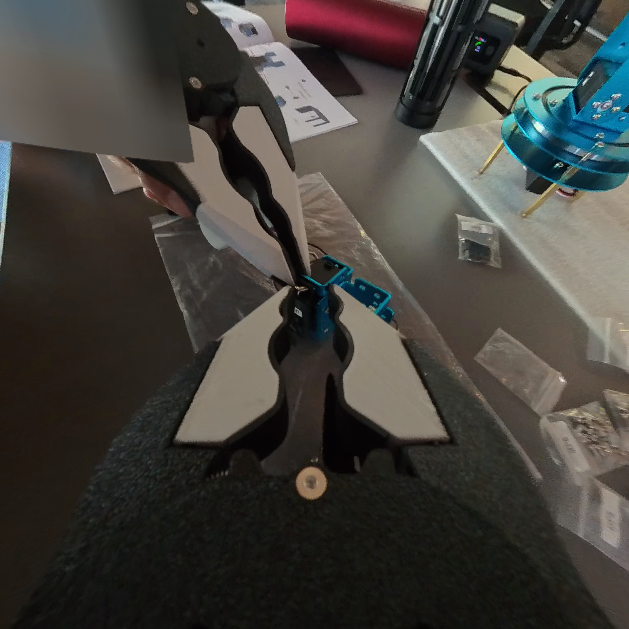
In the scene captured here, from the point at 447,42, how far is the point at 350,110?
11.7 centimetres

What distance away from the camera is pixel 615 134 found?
21.7 centimetres

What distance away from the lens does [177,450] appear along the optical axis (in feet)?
0.201

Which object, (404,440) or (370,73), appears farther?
(370,73)

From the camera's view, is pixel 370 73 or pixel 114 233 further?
pixel 370 73

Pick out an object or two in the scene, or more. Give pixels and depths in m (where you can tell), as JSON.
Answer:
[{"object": "blue round-based assembly", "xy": [561, 136], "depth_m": 0.214}, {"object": "booklet", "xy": [306, 102], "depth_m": 0.337}, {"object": "small brass fastener", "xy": [299, 288]}, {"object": "black cylinder", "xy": [428, 68], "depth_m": 0.289}]

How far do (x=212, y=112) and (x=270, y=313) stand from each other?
126 mm

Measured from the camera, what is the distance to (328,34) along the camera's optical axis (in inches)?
14.80

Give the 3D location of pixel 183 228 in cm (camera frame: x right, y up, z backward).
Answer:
(-11.7, 7.7, -23.6)

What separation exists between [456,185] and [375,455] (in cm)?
32.7

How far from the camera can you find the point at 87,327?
19.1cm

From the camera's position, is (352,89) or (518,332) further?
(352,89)

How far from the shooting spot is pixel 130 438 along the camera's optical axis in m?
0.063

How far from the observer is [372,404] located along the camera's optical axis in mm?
71

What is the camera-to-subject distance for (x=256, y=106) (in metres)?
0.150

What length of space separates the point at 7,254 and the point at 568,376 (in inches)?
17.73

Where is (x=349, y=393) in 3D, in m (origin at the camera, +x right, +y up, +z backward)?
(0.010, -0.022, -0.074)

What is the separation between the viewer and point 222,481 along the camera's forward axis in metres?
0.052
